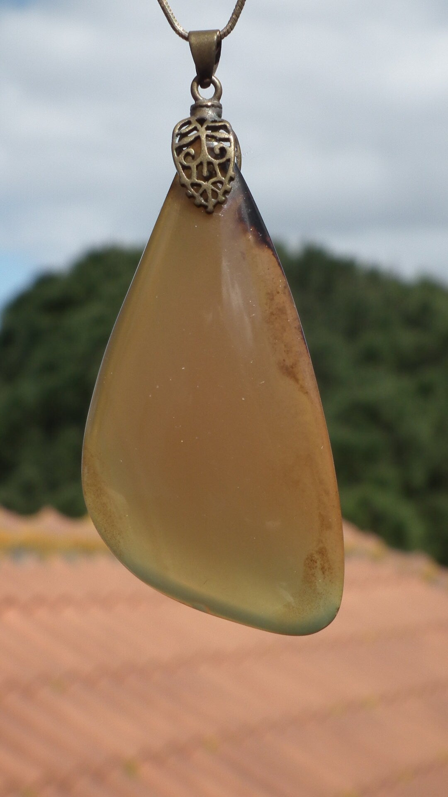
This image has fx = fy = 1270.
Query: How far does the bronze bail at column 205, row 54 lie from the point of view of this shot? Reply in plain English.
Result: Roughly 4.7 in.
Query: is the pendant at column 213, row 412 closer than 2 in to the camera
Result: no
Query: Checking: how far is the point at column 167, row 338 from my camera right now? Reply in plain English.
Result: I'd say 4.9 in.
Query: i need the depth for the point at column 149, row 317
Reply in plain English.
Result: The camera is 4.9 in from the point at column 149, row 317.
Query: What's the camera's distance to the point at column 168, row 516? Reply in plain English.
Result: It's about 4.9 in away.
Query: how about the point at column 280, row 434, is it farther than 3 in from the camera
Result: yes
